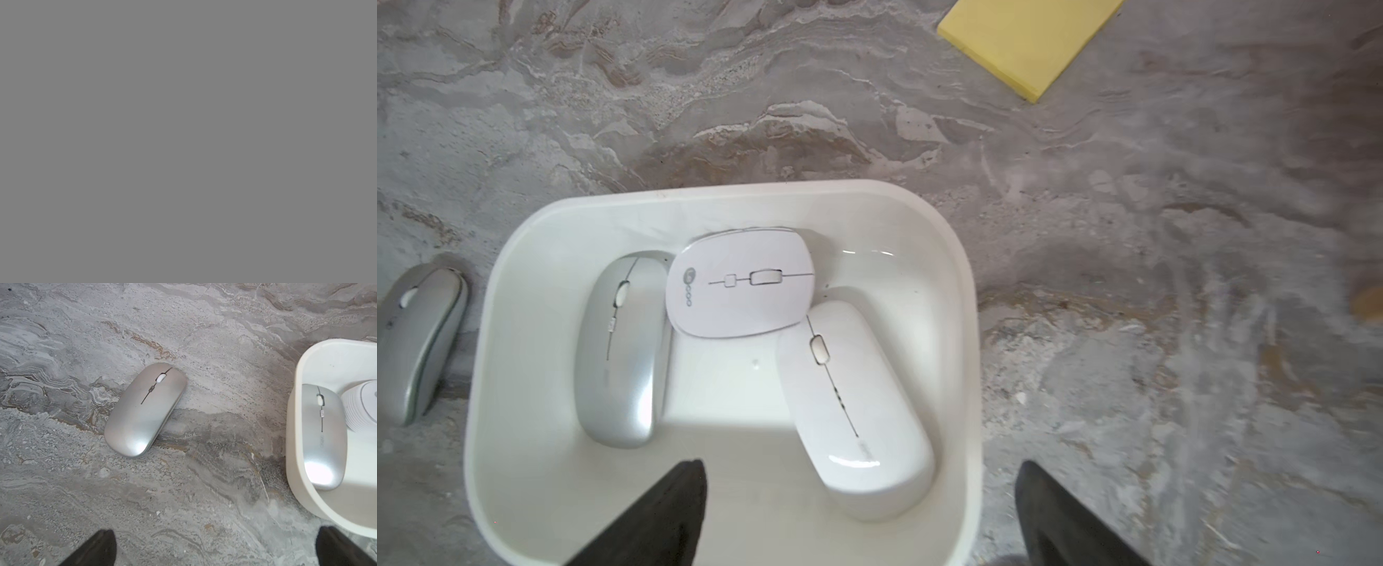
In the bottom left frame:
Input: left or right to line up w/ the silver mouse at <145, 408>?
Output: Going by the photo, left.
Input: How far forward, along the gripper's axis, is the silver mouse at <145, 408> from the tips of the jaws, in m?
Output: About 0.139 m.
